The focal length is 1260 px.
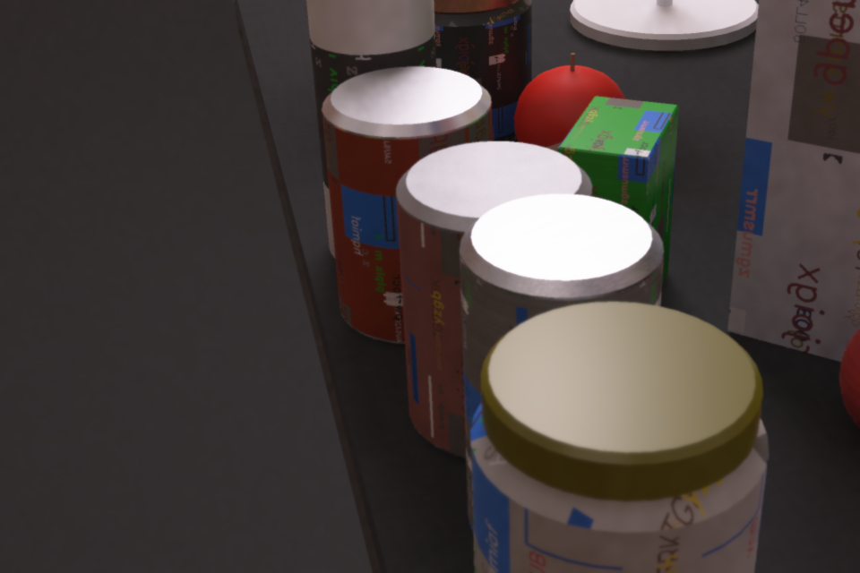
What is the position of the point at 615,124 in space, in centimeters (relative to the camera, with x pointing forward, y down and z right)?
(56.3, -7.3, 8.3)

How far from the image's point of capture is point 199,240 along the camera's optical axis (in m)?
2.472

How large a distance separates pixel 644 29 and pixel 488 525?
2.058ft

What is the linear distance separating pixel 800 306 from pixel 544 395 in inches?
10.70

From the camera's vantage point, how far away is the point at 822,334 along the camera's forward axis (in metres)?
0.551

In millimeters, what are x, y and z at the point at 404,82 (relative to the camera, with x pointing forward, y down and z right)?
(562, -91, -11)

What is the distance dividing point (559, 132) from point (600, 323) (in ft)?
1.181

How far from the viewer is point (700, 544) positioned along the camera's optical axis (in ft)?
1.003

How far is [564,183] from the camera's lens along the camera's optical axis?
0.469 meters

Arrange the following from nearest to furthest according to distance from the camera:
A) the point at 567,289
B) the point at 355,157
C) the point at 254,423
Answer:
the point at 567,289 → the point at 355,157 → the point at 254,423

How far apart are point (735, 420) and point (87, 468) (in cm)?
168.8

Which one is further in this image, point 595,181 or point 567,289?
point 595,181

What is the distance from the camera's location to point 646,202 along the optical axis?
1.779ft

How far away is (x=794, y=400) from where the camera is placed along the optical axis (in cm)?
53.1

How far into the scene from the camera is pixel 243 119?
2986mm

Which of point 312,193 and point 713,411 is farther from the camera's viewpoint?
point 312,193

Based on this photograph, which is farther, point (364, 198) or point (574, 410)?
point (364, 198)

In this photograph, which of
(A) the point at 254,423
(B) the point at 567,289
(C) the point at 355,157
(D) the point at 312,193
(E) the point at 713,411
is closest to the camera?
(E) the point at 713,411

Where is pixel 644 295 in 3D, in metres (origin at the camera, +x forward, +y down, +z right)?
(0.395, 0.003, 0.067)

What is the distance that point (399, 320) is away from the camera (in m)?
0.567

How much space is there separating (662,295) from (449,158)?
166 millimetres

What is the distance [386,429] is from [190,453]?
1421mm

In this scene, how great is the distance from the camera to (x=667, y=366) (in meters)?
0.323
